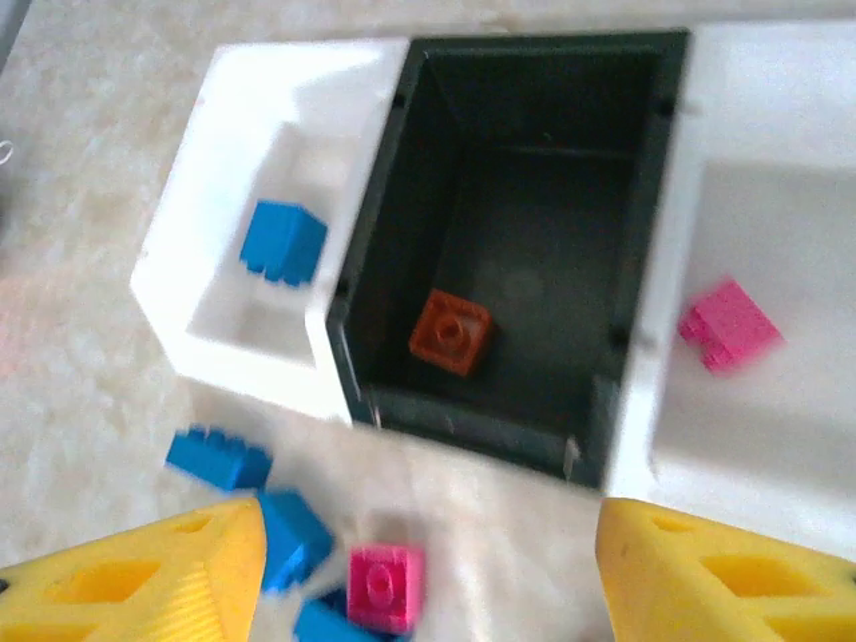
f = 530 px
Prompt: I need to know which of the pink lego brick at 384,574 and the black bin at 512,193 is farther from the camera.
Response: black bin

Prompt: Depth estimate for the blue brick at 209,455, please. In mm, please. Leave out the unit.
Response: 284

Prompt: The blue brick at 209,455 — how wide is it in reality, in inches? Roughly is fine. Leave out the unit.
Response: 1

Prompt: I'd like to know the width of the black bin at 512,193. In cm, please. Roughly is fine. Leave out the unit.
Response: 12

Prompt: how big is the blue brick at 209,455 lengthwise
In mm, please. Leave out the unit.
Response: 56

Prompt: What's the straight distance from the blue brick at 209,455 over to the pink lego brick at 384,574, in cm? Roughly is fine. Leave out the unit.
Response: 11

